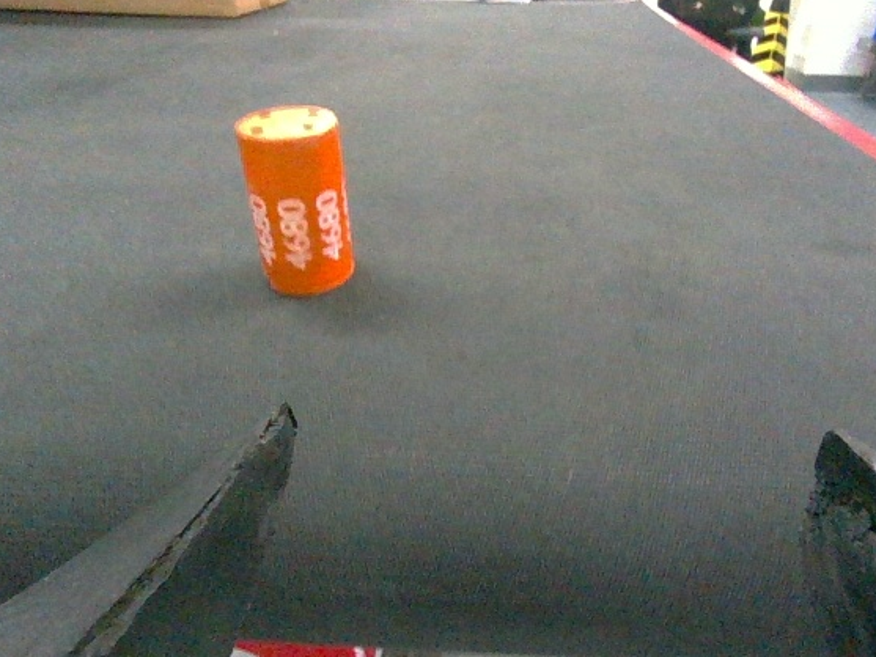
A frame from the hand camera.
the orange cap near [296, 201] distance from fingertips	0.220 metres
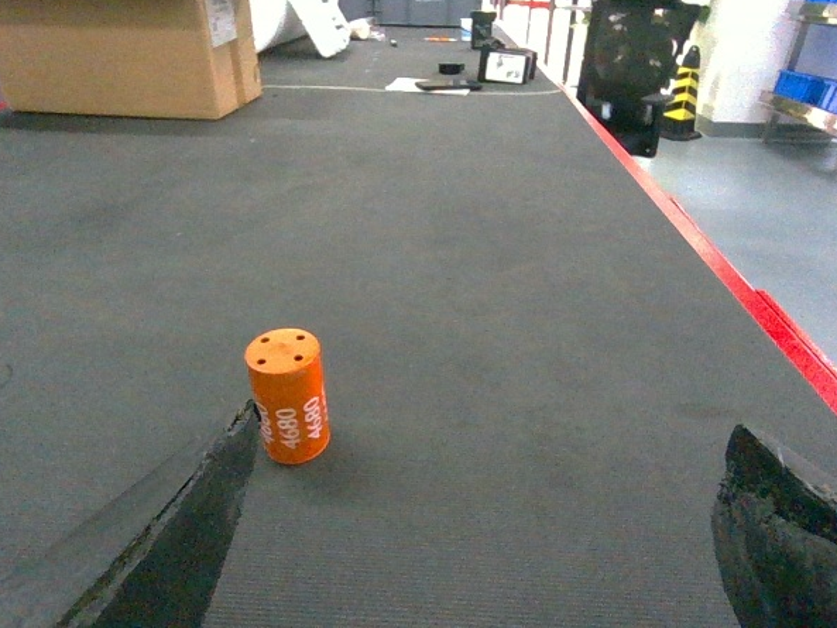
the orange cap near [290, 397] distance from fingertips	0.262 metres
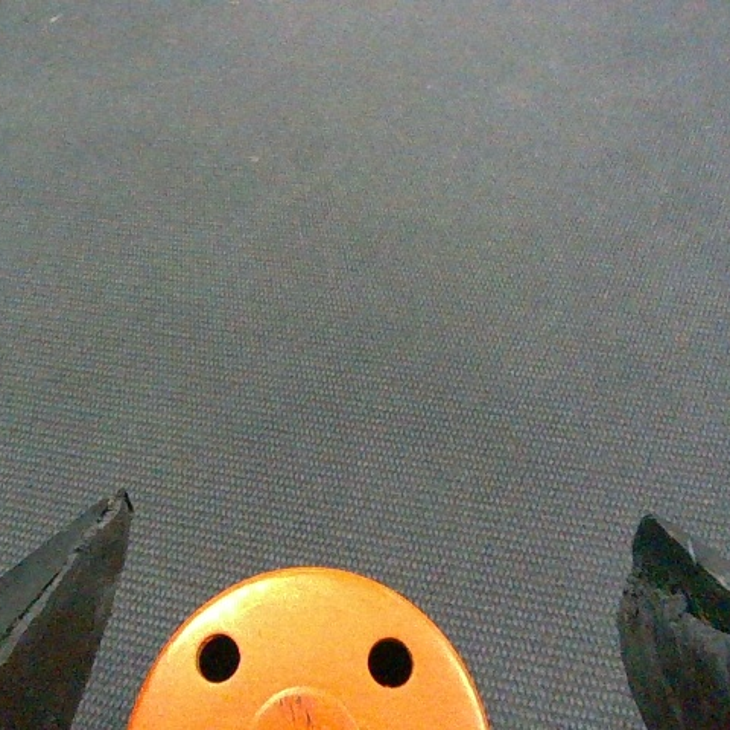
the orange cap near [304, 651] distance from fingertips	0.027 metres
